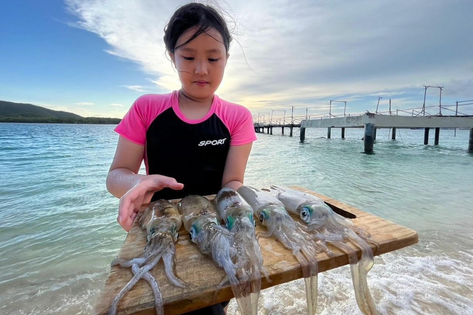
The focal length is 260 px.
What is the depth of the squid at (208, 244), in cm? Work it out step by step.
Opposite edges: (189, 195), (241, 297)
Real span ≈ 18.1 cm
Apparent span = √((241 - 189)² + (297 - 195)²) = 114 px
Distance from the camera = focal length × real span / apparent span = 260 × 18.1 / 114 = 41.3 cm
